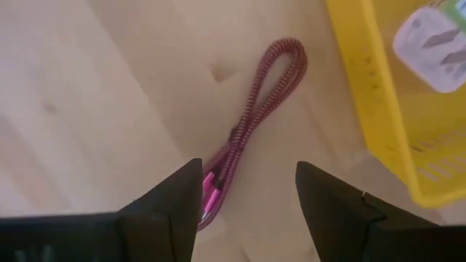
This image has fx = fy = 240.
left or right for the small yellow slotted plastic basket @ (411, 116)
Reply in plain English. Aligning the TCP with the small yellow slotted plastic basket requires a shift to the right.
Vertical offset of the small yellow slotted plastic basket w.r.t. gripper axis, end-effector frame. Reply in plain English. Measured in the wrist cam image, the small yellow slotted plastic basket's vertical distance from the end effector's aim line is 0.8 centimetres up.
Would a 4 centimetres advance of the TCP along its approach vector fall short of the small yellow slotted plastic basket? yes
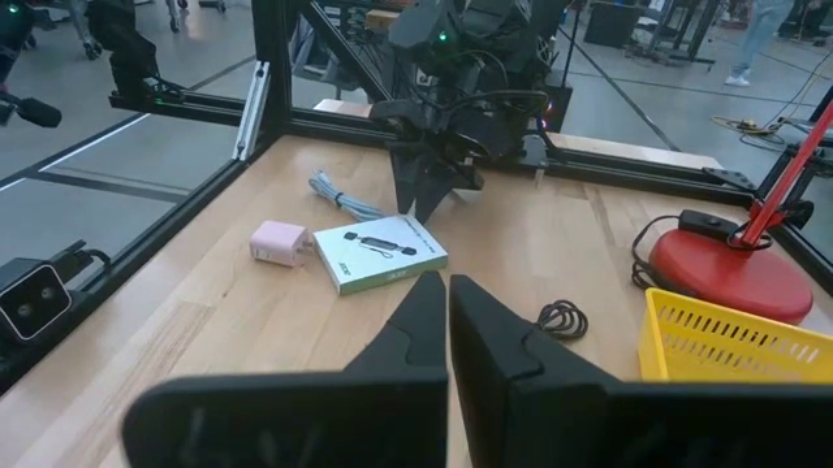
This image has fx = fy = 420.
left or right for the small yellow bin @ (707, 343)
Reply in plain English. Aligning the TCP with the small yellow bin requires a shift to the right.
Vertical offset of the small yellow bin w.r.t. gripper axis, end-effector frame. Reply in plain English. Measured in the wrist cam image, the small yellow bin's vertical distance from the end effector's aim line is 15.7 centimetres down.
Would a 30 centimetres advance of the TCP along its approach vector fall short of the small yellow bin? no
